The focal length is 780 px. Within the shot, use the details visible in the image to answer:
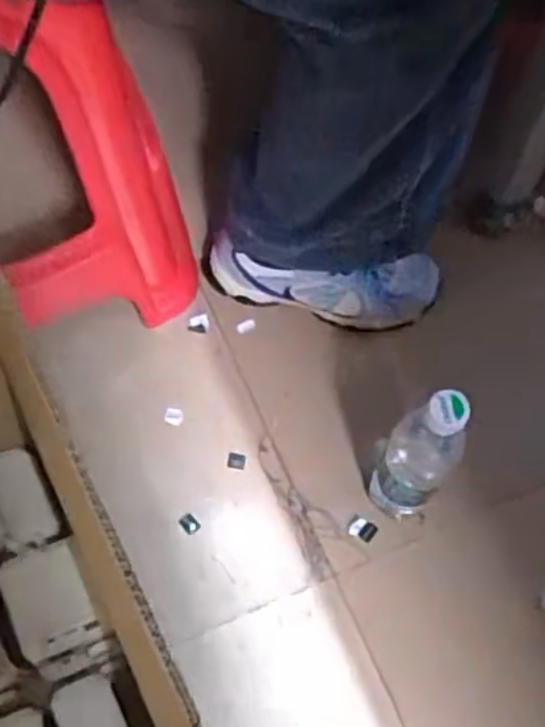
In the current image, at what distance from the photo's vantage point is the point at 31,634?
624 mm

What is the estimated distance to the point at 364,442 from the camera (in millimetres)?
857

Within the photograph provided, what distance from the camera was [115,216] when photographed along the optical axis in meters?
0.763

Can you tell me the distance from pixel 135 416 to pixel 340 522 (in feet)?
0.799

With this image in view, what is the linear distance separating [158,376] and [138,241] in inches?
5.67

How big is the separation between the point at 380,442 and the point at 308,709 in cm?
29.4

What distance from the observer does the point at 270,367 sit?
873 millimetres

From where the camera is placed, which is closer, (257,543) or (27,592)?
(27,592)

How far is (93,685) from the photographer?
2.067 ft

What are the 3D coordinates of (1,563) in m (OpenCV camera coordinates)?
(-0.231, 0.171, 0.649)

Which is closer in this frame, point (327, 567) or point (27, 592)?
point (27, 592)

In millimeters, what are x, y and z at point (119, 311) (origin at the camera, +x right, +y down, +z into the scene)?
(-167, -49, 889)

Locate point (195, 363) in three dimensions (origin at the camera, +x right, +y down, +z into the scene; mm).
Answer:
(-84, 6, 875)

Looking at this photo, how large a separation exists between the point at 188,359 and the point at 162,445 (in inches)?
4.12

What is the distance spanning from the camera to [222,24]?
0.957 m

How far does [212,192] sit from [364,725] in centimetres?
62.1

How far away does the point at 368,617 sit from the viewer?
74.7 cm

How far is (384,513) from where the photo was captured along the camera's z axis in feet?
2.600

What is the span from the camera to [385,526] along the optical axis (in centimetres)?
78.6

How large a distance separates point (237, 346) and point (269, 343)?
3.5cm
